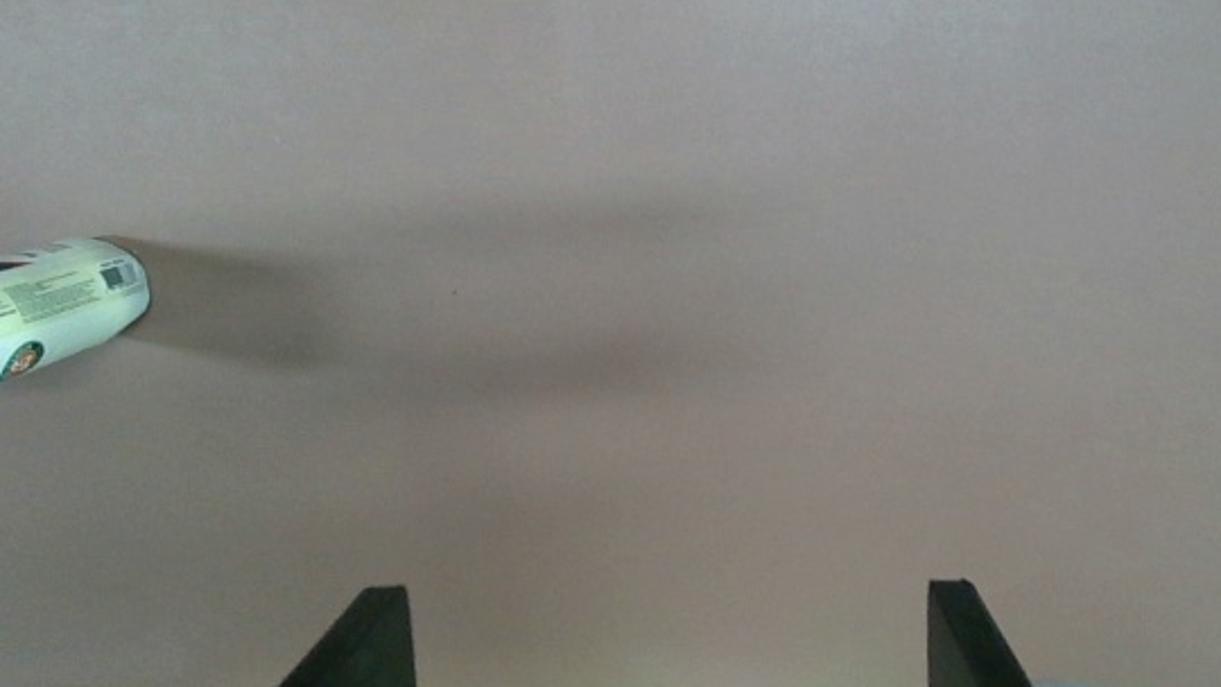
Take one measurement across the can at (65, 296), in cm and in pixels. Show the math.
Real size ≈ 7.2 cm
Endpoints: (52, 245), (79, 350)
Size in pixels = √((79 − 52)² + (350 − 245)²) = 108 px
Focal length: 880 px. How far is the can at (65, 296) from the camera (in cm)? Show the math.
Depth = focal length × real size / size in pixels = 880 × 7.2 / 108 = 58.7 cm
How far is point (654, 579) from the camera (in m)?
0.672
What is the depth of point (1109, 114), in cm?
58.2
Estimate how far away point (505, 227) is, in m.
0.608
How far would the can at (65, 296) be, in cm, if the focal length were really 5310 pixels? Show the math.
Depth = focal length × real size / size in pixels = 5310 × 7.2 / 108 = 354.0 cm
